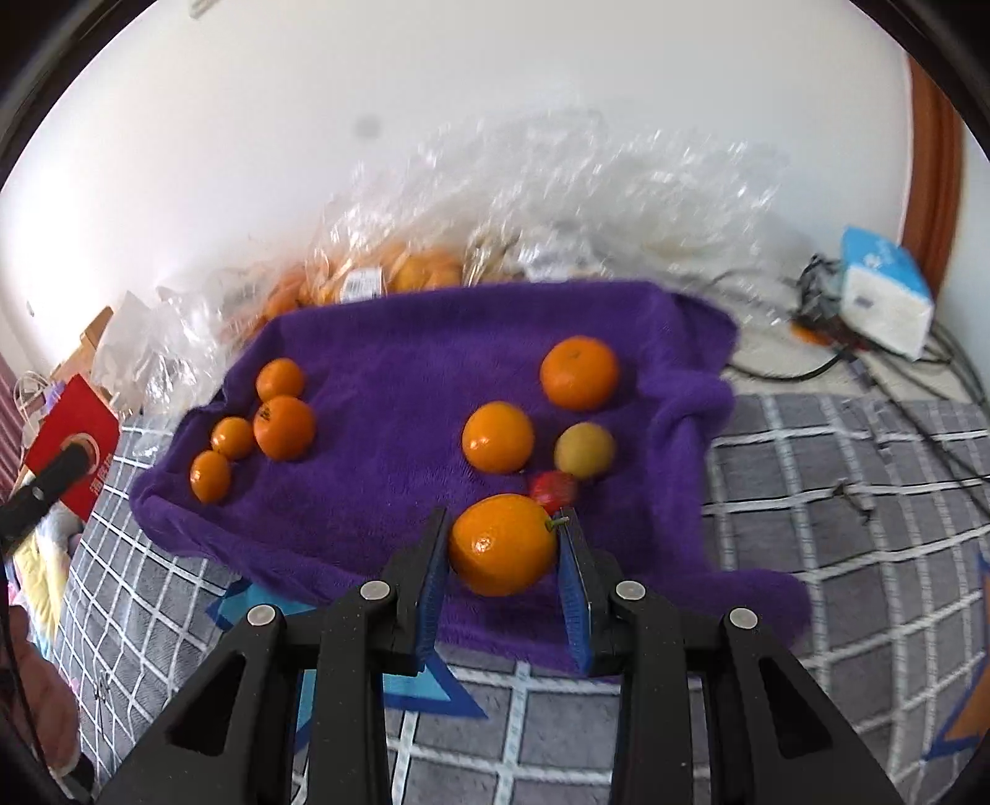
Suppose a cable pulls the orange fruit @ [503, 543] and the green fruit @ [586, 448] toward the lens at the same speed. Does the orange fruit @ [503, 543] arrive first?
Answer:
yes
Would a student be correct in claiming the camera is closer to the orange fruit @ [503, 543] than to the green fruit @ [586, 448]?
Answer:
yes
